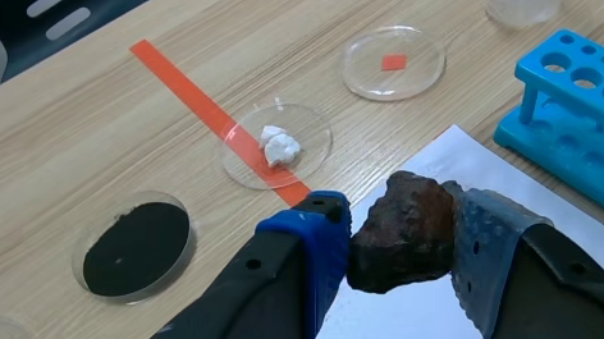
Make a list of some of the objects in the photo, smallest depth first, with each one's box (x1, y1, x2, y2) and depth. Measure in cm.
1. clear petri dish: [72, 192, 196, 303], 36.8 cm
2. black powder: [83, 202, 191, 297], 36.9 cm
3. orange tape strip: [131, 41, 310, 206], 38.1 cm
4. white chunk: [264, 133, 301, 168], 38.7 cm
5. clear petri dish: [219, 100, 333, 189], 40.8 cm
6. clear petri dish: [342, 26, 445, 101], 44.1 cm
7. orange tape strip: [381, 54, 407, 72], 44.3 cm

